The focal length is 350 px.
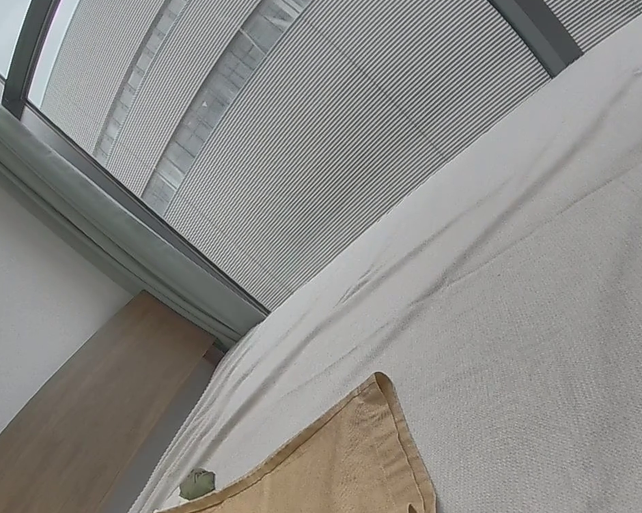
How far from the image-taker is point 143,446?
1.053m

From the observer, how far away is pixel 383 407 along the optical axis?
297 mm

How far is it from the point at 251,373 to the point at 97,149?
49.44 inches

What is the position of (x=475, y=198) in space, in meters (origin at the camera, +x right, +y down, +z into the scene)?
(0.240, -0.100, 0.541)

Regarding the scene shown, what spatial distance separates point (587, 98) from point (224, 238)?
4.155ft

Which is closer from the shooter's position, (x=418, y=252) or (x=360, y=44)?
(x=418, y=252)

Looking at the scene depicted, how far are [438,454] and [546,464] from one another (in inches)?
3.28

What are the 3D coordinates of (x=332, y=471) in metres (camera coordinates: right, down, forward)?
(0.009, 0.189, 0.277)

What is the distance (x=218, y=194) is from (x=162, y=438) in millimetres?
938

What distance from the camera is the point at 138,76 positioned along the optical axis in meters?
1.253

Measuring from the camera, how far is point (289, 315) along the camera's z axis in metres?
1.025

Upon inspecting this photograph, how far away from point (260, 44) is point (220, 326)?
3.486 feet

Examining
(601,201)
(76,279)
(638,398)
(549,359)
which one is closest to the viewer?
(638,398)

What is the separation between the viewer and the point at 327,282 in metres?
0.944

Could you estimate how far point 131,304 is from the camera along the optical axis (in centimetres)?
138.7

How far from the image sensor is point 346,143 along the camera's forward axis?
1.177 meters

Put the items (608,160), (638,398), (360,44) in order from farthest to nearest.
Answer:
(360,44), (608,160), (638,398)

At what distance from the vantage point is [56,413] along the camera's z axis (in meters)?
0.914

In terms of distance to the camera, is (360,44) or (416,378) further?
(360,44)

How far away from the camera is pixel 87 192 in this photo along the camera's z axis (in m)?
1.298

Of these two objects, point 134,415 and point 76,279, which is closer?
point 134,415

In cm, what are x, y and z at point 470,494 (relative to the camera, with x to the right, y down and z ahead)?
(8.8, 13.4, 16.3)

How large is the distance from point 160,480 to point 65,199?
1.151 metres
